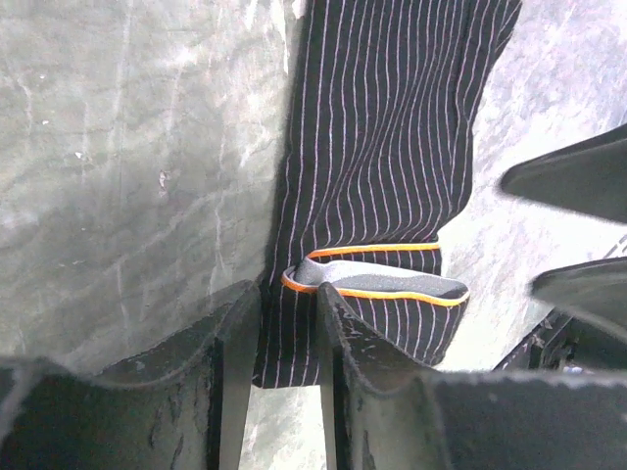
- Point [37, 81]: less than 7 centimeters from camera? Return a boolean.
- False
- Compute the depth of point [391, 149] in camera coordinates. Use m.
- 0.170 meters.
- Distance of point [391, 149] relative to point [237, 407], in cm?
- 11.2 centimeters.
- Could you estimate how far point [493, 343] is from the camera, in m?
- 0.331 meters.
